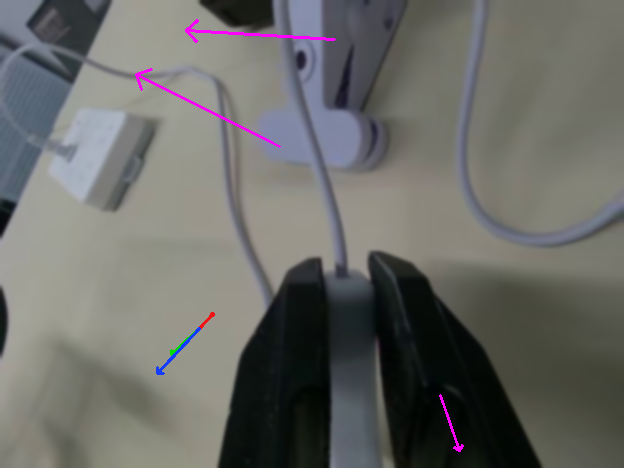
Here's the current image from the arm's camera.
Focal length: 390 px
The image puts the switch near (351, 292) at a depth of 8.7 centimeters.
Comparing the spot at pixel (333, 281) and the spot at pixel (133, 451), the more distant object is the spot at pixel (133, 451).
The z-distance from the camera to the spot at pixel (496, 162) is 13.4 centimeters.
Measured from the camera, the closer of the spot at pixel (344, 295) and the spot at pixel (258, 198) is the spot at pixel (344, 295).
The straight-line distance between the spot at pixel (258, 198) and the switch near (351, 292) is 13.9 centimeters.
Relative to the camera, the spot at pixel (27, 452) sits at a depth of 28.5 centimeters.
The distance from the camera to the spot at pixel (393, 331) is 7.3 centimeters.
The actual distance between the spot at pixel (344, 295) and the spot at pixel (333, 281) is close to 0.5 centimeters.
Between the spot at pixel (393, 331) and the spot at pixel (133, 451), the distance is 20.6 centimeters.
